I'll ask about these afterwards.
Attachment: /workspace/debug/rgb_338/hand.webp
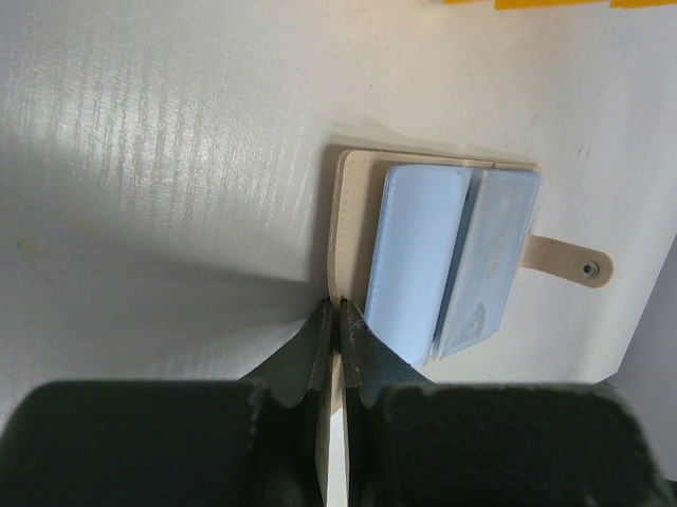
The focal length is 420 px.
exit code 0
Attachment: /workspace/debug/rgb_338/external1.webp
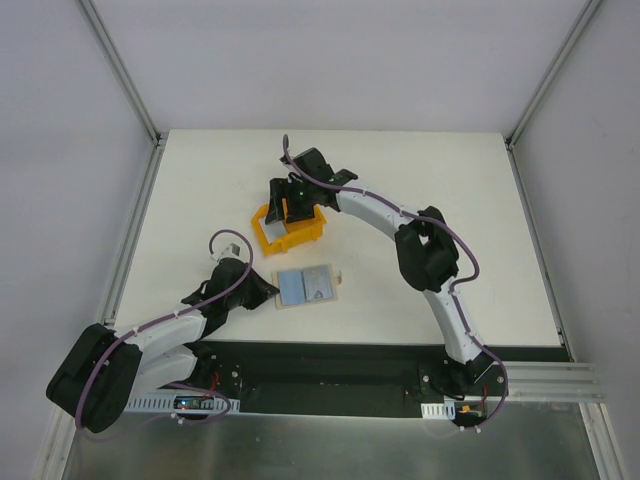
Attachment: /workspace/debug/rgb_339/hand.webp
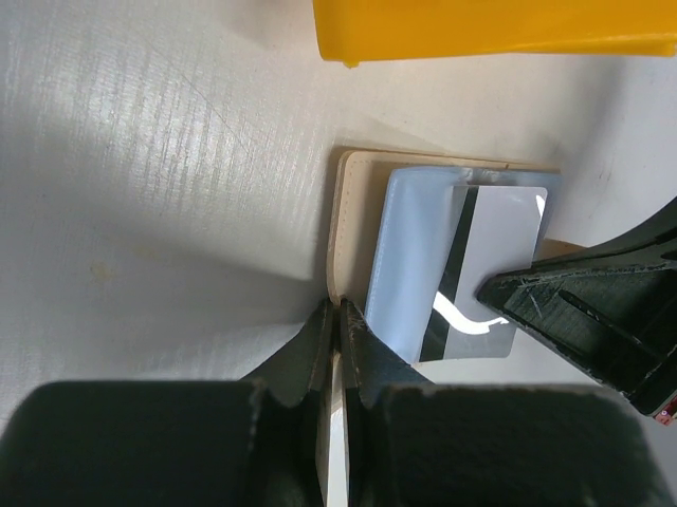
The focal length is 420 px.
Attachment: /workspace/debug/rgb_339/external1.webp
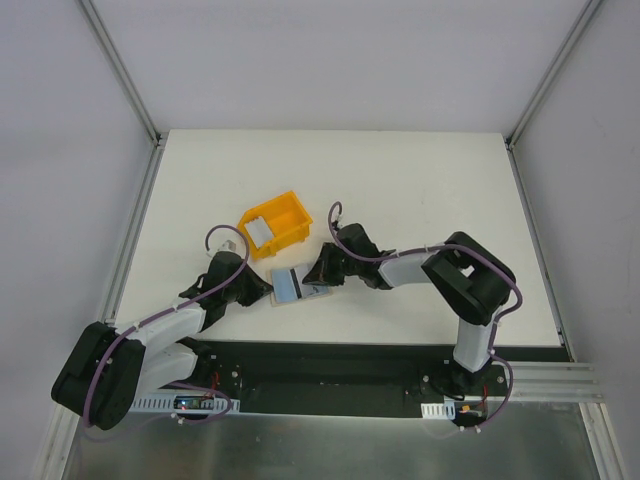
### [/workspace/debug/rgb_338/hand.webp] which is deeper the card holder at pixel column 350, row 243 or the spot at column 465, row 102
the spot at column 465, row 102

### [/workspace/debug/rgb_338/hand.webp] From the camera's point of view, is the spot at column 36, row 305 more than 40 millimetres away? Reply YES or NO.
YES

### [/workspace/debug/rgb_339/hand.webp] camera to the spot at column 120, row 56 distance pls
83 millimetres

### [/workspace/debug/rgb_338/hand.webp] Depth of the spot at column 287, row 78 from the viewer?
111 millimetres

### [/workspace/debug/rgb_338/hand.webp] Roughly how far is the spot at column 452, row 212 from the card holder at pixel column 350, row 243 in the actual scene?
55 millimetres

